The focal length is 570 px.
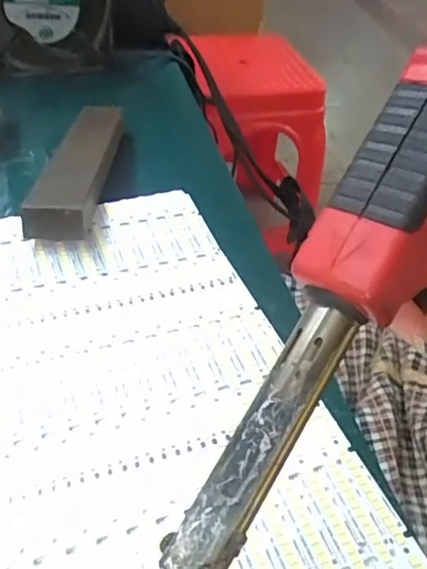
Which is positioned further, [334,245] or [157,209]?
[157,209]

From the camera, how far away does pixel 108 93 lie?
502 millimetres

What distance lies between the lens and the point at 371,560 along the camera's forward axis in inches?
8.00

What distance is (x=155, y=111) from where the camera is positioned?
0.485 m

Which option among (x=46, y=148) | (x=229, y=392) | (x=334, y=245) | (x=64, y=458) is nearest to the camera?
(x=334, y=245)

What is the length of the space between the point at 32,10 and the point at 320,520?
0.442 meters

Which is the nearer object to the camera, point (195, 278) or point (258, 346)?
point (258, 346)

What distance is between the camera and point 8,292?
0.909 feet

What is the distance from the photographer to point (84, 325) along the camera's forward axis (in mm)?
268

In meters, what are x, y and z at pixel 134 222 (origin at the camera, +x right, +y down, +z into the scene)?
(-0.046, -0.036, 0.329)

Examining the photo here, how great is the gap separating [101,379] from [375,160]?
0.487 feet

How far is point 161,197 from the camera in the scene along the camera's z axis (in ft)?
1.138

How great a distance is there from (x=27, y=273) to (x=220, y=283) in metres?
0.099

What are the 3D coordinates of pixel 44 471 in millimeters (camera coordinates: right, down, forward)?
(-65, 72, 213)

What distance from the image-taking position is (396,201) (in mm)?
152

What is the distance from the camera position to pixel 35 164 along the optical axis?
1.358ft

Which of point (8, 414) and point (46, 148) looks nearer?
point (8, 414)

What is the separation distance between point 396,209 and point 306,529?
125 mm

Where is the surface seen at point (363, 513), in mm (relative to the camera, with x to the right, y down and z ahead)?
(57, 88, 216)

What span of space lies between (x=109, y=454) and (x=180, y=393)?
4.1 cm

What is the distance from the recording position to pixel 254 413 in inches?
6.07

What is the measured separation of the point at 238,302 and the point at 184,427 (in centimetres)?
8.0

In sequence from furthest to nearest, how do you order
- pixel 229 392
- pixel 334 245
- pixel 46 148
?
pixel 46 148
pixel 229 392
pixel 334 245
